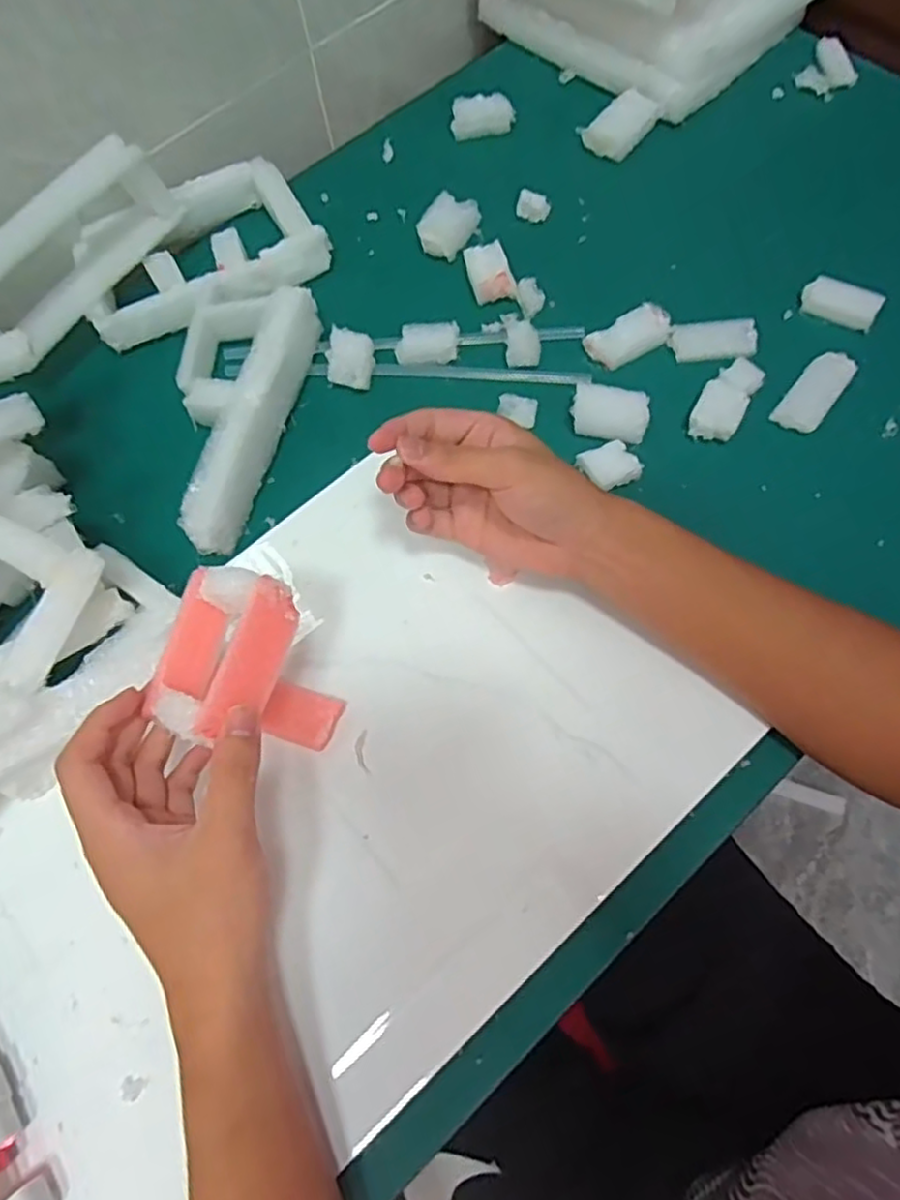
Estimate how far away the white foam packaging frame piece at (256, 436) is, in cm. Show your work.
Edge pixels: (300, 288), (199, 552)
Real span ~ 19.5 cm
Apparent span = sqrt((300 - 199)**2 + (552 - 288)**2) = 283 px
Focal length ~ 690 px
Distance = focal length * real span / apparent span = 690 * 19.5 / 283 = 47.5 cm
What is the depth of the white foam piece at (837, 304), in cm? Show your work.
Edge pixels: (801, 291), (877, 317)
Real span ~ 5.8 cm
Apparent span = sqrt((877 - 801)**2 + (317 - 291)**2) = 80 px
Distance = focal length * real span / apparent span = 690 * 5.8 / 80 = 50.0 cm
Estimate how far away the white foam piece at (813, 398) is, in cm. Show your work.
Edge pixels: (843, 353), (786, 430)
Real span ~ 6.5 cm
Apparent span = sqrt((843 - 786)**2 + (430 - 353)**2) = 96 px
Distance = focal length * real span / apparent span = 690 * 6.5 / 96 = 46.7 cm
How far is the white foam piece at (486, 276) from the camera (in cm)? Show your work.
Edge pixels: (481, 244), (497, 302)
Real span ~ 4.6 cm
Apparent span = sqrt((497 - 481)**2 + (302 - 244)**2) = 60 px
Distance = focal length * real span / apparent span = 690 * 4.6 / 60 = 52.9 cm
